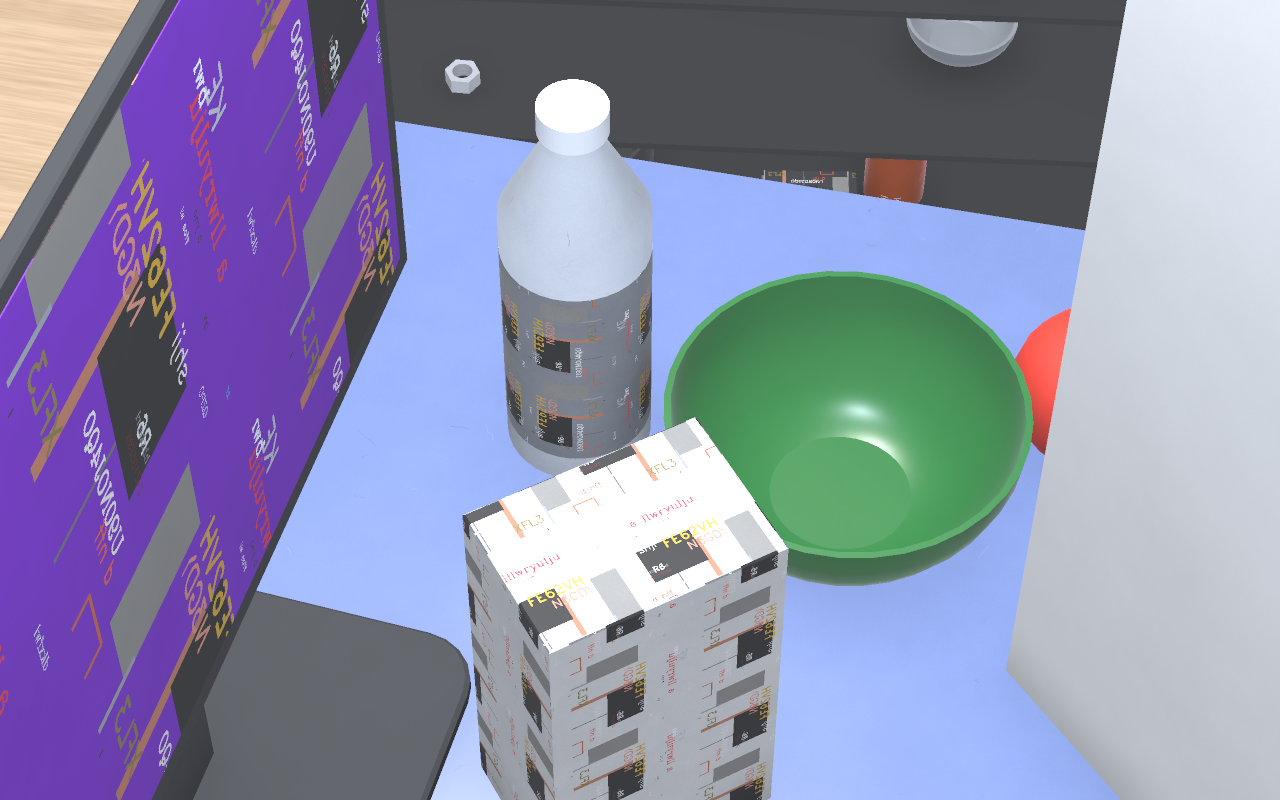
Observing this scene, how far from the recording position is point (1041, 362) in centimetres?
125.2

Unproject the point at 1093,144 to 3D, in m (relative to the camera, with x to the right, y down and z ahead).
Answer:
(0.373, -0.210, 2.369)

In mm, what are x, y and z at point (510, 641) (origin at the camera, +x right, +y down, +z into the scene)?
(-48, 89, 1061)

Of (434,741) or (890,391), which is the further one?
(890,391)

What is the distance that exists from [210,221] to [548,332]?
9.27 inches

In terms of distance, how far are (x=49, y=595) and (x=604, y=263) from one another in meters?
0.32

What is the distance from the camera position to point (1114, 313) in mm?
1015

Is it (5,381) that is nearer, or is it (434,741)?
(5,381)

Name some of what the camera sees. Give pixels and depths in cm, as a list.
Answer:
- box (628,629): 103.1 cm

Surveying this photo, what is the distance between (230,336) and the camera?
1.05 m

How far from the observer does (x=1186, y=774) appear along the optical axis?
1121 mm

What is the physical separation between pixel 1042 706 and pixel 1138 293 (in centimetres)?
26.7

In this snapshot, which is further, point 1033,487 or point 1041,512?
point 1033,487

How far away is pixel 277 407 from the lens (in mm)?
1128

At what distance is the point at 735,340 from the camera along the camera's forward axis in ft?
4.20

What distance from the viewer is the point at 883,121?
7.826 ft

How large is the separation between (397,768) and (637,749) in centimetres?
12.9

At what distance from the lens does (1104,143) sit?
97.2 centimetres
